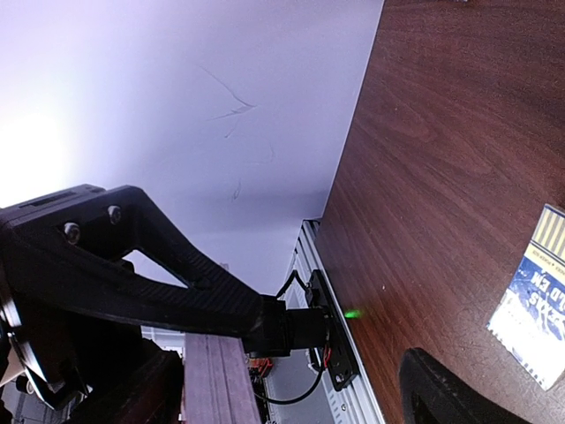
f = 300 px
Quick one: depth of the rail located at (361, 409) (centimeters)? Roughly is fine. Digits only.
32
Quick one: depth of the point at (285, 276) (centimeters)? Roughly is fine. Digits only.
68
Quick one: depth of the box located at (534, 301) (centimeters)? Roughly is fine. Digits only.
13
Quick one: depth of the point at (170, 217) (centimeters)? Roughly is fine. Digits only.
54
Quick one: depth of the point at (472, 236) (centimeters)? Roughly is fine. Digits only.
20
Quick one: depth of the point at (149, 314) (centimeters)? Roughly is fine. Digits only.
7
